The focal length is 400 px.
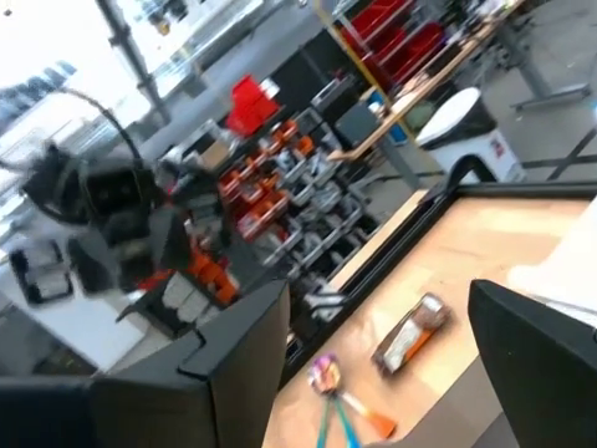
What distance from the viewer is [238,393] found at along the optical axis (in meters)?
0.070

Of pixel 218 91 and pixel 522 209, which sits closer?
pixel 522 209

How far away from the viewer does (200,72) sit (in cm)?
457.4

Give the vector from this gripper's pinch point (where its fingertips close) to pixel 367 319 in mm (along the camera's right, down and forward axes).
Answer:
(93, 137, 542)

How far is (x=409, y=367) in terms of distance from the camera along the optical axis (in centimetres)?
48.7

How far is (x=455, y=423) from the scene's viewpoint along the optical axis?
0.340m

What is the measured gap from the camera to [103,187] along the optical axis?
15.69 inches

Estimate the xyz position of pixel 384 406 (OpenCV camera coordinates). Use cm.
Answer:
(10.4, 21.8, 46.7)

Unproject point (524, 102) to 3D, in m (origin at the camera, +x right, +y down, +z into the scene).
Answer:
(1.853, -0.997, 3.109)

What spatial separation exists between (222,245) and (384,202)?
3.399 metres

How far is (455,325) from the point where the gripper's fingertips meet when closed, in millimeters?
423

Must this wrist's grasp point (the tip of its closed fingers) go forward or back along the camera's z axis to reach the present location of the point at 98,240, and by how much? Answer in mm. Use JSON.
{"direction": "forward", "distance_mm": 261}

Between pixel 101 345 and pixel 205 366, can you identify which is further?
pixel 101 345

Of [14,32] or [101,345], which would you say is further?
[101,345]

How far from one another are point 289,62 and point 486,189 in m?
4.456

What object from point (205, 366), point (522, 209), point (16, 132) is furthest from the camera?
point (16, 132)

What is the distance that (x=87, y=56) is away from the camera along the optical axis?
3821 mm

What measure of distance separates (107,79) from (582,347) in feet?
15.676

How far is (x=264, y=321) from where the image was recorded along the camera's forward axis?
82 mm

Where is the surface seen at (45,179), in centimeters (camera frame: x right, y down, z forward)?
(-25.1, -4.4, 42.4)

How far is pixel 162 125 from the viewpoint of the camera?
462.9 centimetres

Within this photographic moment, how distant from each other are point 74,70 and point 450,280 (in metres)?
4.358

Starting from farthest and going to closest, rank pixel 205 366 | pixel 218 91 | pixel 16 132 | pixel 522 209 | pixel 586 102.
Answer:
pixel 218 91 → pixel 16 132 → pixel 586 102 → pixel 522 209 → pixel 205 366

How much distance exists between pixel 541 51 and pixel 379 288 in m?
4.058

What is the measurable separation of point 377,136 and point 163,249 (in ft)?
6.965

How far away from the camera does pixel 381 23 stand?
461.5 cm

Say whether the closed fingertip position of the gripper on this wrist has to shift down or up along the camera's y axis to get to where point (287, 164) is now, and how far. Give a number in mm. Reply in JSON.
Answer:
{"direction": "up", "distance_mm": 358}
